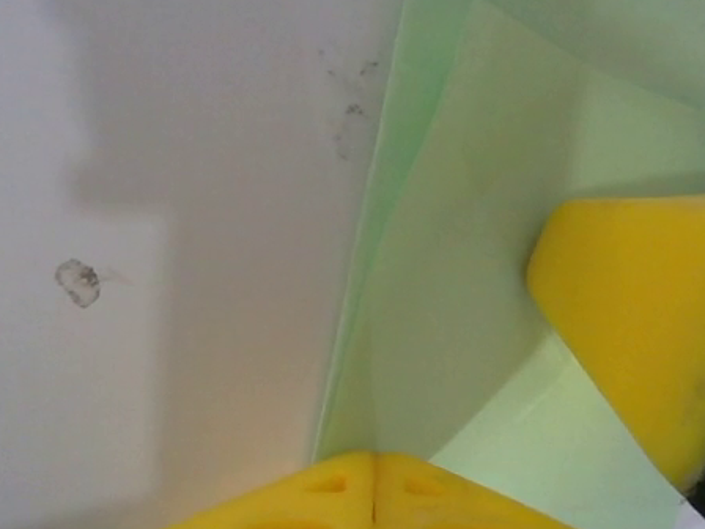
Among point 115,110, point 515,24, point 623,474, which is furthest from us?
point 623,474

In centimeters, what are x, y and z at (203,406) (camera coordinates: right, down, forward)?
(-1.9, 1.8, 7.7)

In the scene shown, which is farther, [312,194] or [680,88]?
[680,88]

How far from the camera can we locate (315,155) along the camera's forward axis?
77 mm

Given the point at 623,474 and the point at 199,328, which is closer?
the point at 199,328

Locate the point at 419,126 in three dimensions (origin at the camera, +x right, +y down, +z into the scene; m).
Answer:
(0.009, -0.018, 0.083)

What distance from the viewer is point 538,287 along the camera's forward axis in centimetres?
9.3

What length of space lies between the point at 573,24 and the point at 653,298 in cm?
4.3

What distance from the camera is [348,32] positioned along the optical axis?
7.5 cm

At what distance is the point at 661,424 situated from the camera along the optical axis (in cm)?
7.0

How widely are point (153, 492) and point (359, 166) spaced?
48 mm

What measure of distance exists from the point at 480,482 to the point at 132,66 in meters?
0.08

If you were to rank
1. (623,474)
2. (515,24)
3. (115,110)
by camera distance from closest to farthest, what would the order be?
(115,110) → (515,24) → (623,474)

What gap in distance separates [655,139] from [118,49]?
86 millimetres

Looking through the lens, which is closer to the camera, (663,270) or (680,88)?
(663,270)

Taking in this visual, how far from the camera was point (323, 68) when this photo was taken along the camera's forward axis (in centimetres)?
7.5

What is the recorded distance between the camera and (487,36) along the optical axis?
85 millimetres

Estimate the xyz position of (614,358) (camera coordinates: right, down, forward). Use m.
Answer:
(0.034, 0.012, 0.078)

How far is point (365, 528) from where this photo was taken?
0.07m

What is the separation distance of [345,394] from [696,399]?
4.4 centimetres

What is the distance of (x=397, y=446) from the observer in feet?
0.30

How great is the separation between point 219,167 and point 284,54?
1.5 centimetres

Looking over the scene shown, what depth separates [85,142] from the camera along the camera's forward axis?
64mm
